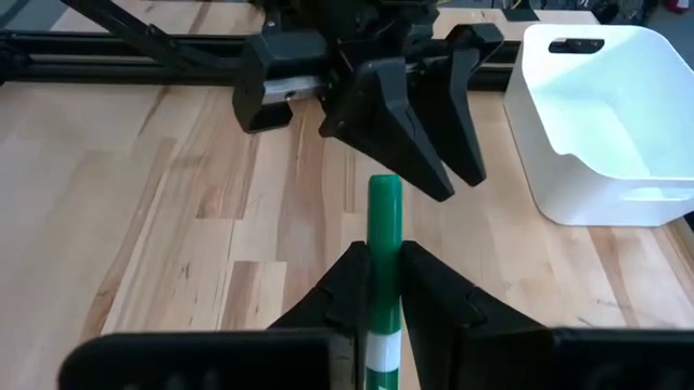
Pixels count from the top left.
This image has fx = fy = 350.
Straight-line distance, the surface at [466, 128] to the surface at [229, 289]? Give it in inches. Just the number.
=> 8.4
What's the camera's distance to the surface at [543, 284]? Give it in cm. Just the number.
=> 28.7
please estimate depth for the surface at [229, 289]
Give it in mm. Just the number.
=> 280
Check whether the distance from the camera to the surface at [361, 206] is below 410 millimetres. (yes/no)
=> yes
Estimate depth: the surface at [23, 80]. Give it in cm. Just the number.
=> 41.4
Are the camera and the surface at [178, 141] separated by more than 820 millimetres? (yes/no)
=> no
